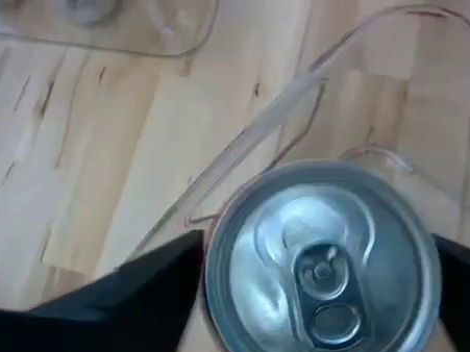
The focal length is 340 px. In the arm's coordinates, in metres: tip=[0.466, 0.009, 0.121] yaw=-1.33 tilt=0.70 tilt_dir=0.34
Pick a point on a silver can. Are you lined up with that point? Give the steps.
Silver can: pixel (322, 280)
Spot straight below the gripper: (313, 249)
Offset right in the picture: about 0.002 m
Offset up in the picture: about -0.012 m
Picture right, in the arm's axes = (cos(yaw), sin(yaw)) = (cos(-1.33), sin(-1.33)) = (0.238, -0.971)
Picture up, in the arm's axes = (-sin(yaw), cos(yaw)) = (0.971, 0.238)
Move = offset right * picture right + offset up * picture up = 0.002 * (0.238, -0.971) + (-0.012) * (0.971, 0.238) = (-0.011, -0.005) m
New position = tip + move = (0.466, 0.009) + (-0.011, -0.005) = (0.455, 0.004) m
Distance to move = sqrt((-0.011)^2 + (-0.005)^2) = 0.012 m
Lined up (within 0.02 m)? 0.012 < 0.02, so yes
